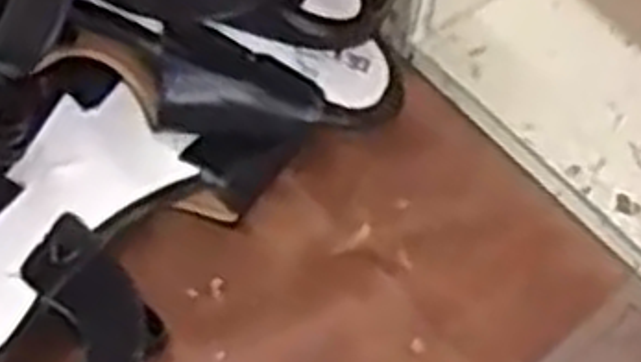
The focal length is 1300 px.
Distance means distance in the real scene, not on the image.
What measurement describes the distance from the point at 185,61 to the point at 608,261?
0.19 m

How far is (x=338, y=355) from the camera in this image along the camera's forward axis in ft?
1.64

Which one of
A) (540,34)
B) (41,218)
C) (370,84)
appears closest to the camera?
(41,218)

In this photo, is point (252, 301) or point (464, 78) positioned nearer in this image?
point (252, 301)

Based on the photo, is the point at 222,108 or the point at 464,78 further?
the point at 464,78

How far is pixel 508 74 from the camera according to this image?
0.57 metres

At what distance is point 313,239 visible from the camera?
0.53m

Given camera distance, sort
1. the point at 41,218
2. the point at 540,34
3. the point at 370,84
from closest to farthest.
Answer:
the point at 41,218, the point at 370,84, the point at 540,34

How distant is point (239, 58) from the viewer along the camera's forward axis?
1.642ft

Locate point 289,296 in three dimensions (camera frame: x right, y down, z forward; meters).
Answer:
(-0.012, 0.045, 0.514)

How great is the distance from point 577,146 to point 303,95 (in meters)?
0.12

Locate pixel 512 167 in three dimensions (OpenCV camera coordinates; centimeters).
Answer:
(8.1, -0.6, 54.8)

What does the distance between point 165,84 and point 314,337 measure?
0.11 metres

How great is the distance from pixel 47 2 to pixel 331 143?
0.679ft

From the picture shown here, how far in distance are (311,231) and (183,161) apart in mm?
60

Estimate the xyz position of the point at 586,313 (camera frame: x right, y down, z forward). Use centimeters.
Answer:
(10.5, 5.2, 50.9)

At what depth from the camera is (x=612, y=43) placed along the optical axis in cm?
58.3

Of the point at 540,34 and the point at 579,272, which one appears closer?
the point at 579,272

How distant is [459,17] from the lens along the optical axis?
0.58m

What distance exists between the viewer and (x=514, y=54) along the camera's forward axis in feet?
1.89

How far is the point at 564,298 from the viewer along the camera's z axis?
0.51m

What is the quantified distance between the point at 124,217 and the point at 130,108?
2.01 inches

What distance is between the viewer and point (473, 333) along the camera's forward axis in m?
0.51
